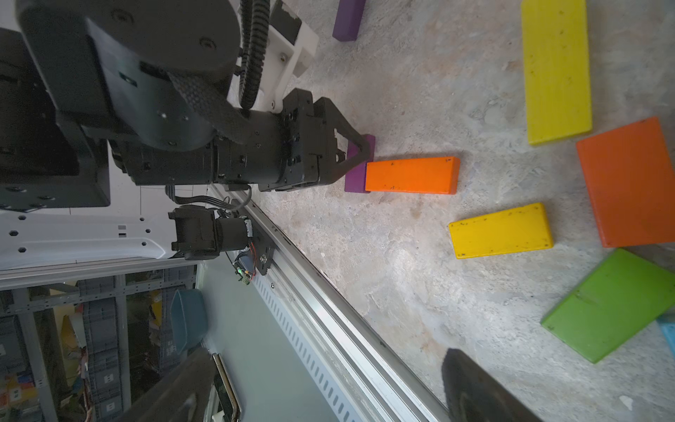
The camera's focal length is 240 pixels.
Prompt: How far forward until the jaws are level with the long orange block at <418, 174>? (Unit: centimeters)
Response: 15 centimeters more.

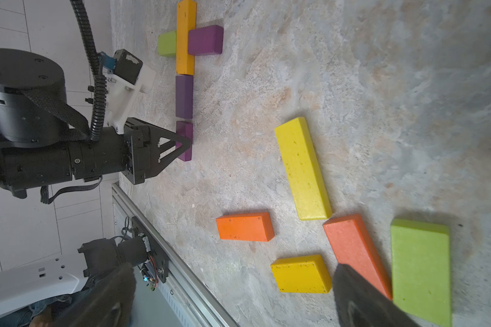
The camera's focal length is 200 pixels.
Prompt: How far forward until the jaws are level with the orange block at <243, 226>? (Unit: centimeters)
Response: 13 centimeters more.

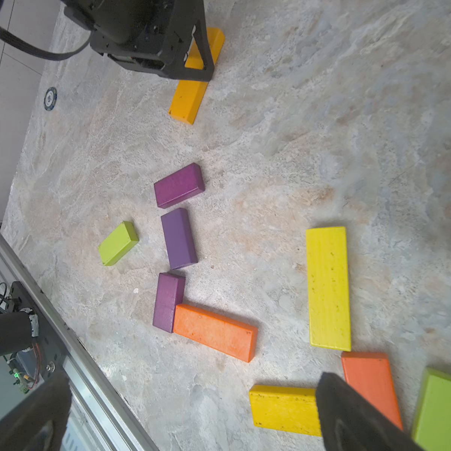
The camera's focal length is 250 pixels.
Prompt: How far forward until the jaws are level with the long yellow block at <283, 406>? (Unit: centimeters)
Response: 7 centimeters more.

